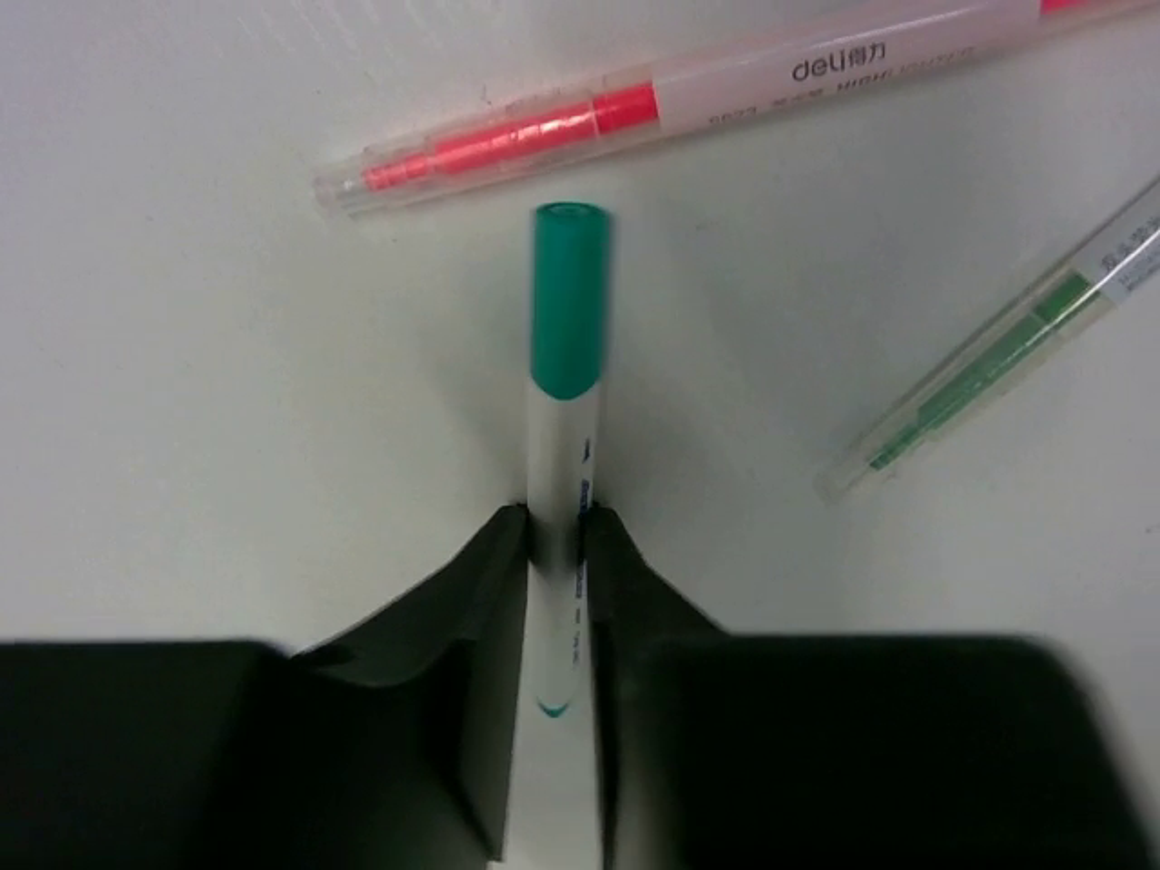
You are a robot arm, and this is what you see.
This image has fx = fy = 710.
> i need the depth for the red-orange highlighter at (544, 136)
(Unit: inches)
4.1in
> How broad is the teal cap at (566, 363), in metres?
0.012m
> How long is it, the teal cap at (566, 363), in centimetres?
3.2cm
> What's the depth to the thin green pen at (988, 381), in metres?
0.124m
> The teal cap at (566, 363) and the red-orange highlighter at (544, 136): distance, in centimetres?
3.5cm
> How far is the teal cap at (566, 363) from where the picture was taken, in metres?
0.119m
